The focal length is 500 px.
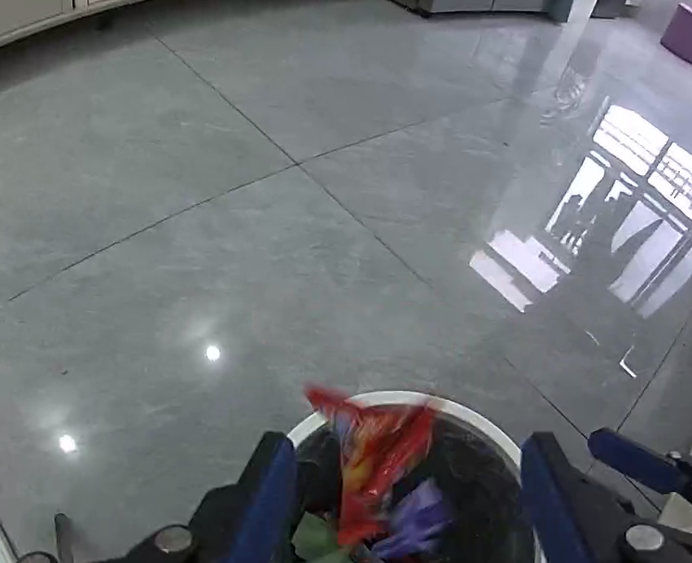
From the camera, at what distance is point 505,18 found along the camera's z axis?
1983 mm

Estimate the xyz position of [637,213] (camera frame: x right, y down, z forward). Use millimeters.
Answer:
(758, -189, 1147)

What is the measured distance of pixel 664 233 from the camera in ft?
3.68

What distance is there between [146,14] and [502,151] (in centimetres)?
126.8

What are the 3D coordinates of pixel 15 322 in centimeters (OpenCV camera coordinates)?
(-54.6, 5.6, 69.0)

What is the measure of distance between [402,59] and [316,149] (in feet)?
1.99

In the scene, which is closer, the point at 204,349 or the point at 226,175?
the point at 204,349

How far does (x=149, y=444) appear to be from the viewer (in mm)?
611

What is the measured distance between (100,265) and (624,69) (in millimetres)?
2270

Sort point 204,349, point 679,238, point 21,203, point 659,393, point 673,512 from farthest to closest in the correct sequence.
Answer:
1. point 679,238
2. point 21,203
3. point 659,393
4. point 204,349
5. point 673,512

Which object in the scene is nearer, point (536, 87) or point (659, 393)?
point (659, 393)

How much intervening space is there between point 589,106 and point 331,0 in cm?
103.5

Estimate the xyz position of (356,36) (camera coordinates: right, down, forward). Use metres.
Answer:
(0.014, -0.808, 1.514)

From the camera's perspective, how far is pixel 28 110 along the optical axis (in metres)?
1.05

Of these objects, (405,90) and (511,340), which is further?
(405,90)

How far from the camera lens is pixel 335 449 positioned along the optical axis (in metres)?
0.43

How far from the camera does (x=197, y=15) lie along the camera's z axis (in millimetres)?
1480

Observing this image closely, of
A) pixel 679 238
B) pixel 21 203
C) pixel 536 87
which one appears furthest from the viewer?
pixel 536 87

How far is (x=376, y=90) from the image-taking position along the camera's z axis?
1289mm

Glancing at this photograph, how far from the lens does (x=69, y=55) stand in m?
1.24

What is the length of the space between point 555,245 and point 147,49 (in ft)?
4.07

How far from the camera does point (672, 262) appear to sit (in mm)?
1048

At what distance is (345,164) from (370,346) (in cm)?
44.8
